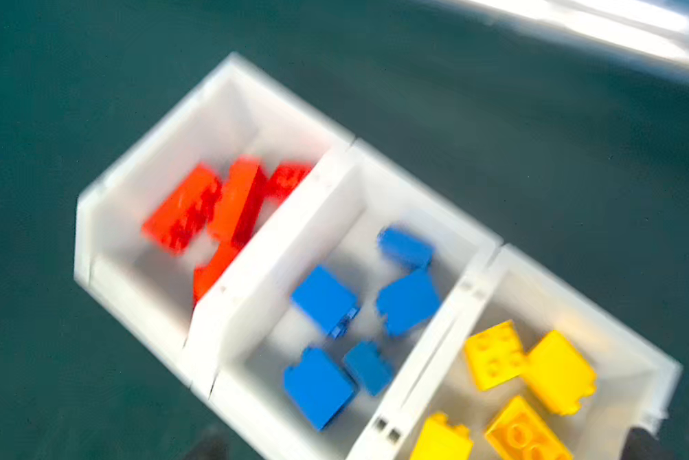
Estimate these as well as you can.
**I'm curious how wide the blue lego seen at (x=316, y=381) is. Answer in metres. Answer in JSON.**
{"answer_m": 0.04}

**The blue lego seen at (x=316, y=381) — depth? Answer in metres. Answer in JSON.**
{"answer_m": 0.31}

